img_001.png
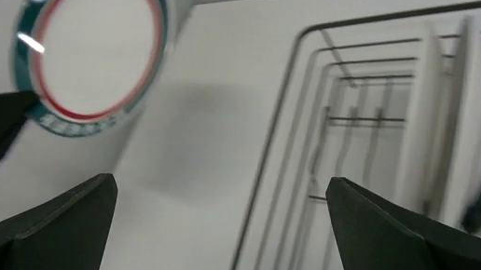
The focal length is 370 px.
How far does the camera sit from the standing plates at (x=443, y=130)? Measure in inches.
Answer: 11 inches
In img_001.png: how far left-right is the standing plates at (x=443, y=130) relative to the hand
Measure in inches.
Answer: 7 inches to the right
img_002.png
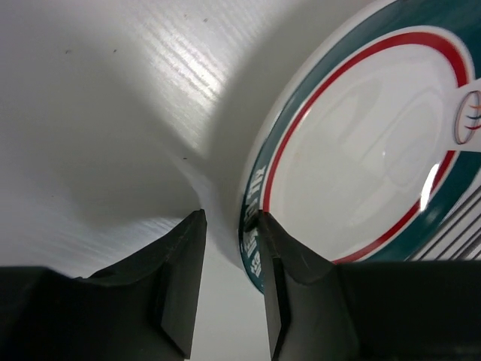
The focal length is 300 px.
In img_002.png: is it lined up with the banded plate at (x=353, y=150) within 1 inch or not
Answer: no
